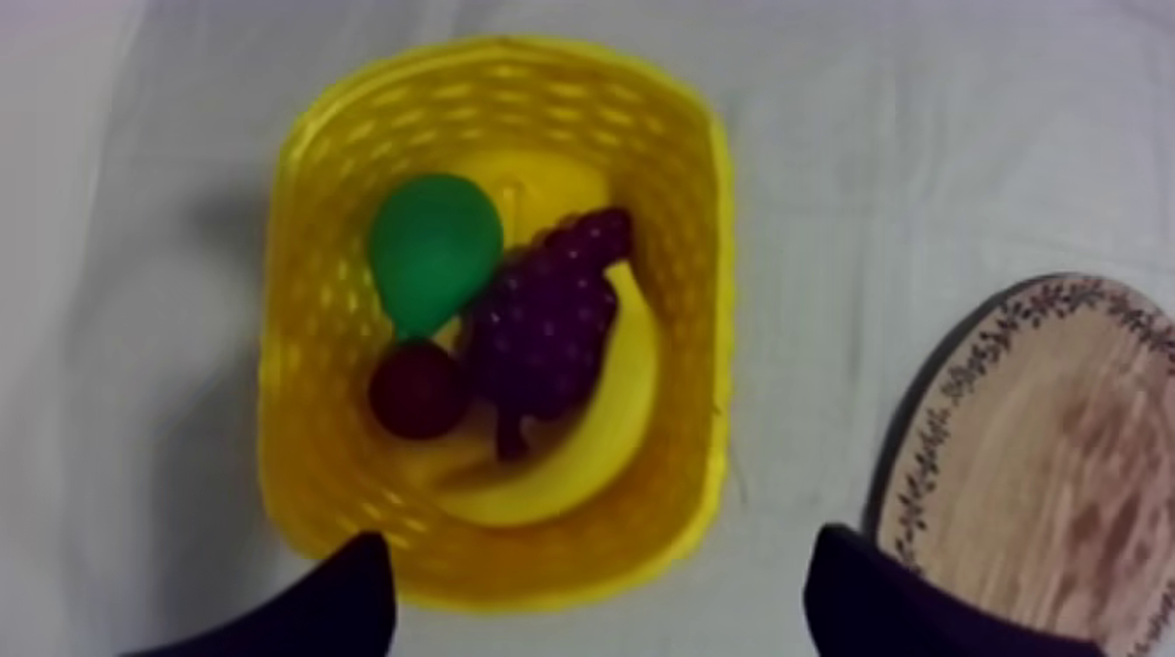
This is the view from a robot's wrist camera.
Q1. If the banana is dragged toward the pear, which side of the banana leads, left or right?
A1. left

Q2. Coming at the pear from the same side as the banana: is that the left or right in the camera image?
A2. right

